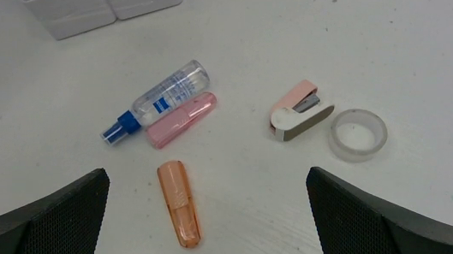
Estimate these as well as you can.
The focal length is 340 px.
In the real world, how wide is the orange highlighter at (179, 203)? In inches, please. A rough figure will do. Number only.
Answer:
1
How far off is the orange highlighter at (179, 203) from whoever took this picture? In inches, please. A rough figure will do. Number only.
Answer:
12
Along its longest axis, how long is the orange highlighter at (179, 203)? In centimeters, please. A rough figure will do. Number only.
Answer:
8
